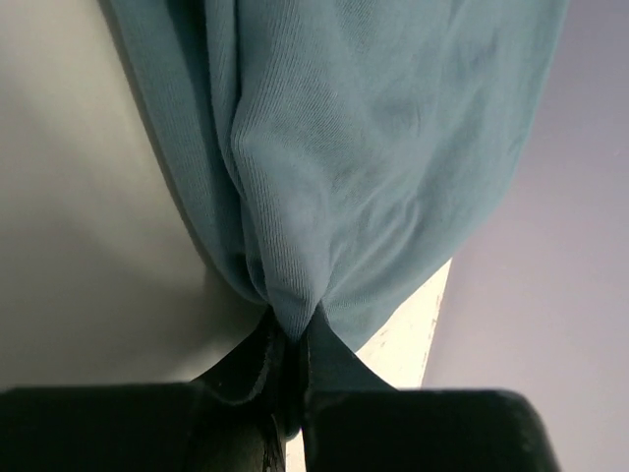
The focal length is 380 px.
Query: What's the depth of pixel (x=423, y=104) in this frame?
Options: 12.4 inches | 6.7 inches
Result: 6.7 inches
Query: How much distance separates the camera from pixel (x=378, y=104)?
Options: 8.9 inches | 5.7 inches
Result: 5.7 inches
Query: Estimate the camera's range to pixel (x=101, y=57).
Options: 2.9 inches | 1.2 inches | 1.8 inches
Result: 2.9 inches
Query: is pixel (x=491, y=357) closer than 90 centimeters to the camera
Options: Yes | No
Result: Yes
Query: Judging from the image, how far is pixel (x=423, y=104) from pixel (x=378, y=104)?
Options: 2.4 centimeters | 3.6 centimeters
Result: 3.6 centimeters
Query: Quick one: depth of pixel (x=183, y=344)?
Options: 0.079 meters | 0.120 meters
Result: 0.120 meters
